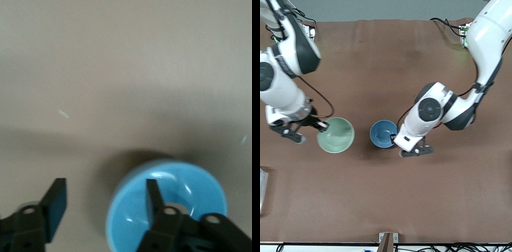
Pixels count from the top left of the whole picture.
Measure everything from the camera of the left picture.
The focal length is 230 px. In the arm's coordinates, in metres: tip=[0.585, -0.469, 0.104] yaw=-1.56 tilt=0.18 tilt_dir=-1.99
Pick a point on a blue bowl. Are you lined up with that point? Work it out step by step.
Blue bowl: pixel (189, 190)
Spot straight below the gripper: (96, 152)
Offset right in the image ≈ 0.104 m
Offset up in the image ≈ -0.044 m
Image right, in the arm's axes = (cos(yaw), sin(yaw)) = (cos(-1.56), sin(-1.56)) = (0.011, -1.000)
Image up, in the arm's axes = (-sin(yaw), cos(yaw)) = (1.000, 0.011)
Move = offset right × image right + offset up × image up = 0.104 × (0.011, -1.000) + (-0.044) × (1.000, 0.011) = (-0.043, -0.104) m
New position = tip + move = (0.585, -0.469) + (-0.043, -0.104) = (0.542, -0.573) m
Length of the move = √((-0.043)² + (-0.104)²) = 0.113 m
Lined up (within 0.02 m)? 0.113 ≥ 0.02, so no
